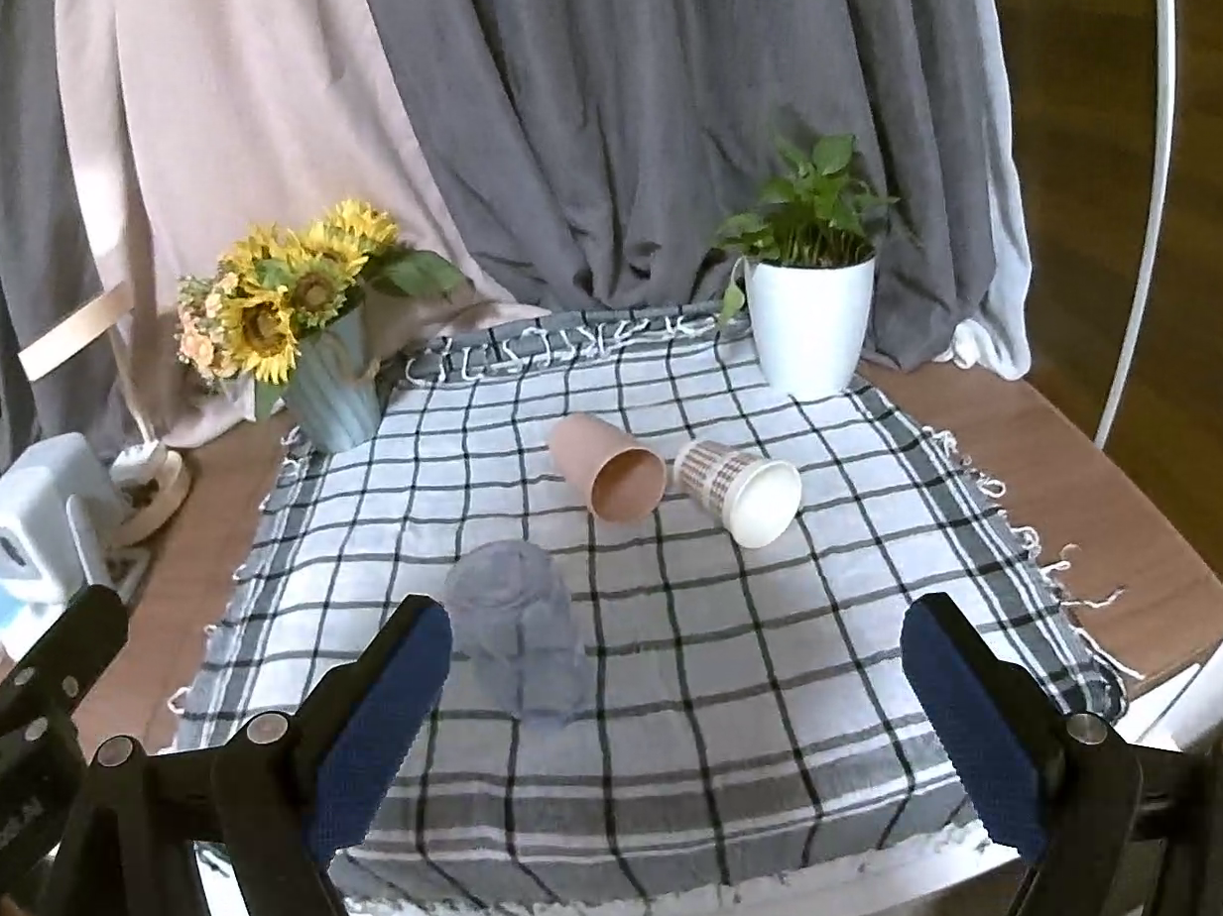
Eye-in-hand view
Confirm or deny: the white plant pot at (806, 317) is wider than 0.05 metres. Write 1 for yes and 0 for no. 1
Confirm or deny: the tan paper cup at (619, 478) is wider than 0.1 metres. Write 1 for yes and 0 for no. 0
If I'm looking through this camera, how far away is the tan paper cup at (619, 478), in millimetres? 541 millimetres
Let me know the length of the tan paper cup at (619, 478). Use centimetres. 11.9 centimetres
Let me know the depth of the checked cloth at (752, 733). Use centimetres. 35.4 centimetres
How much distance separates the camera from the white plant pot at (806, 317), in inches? 23.8 inches
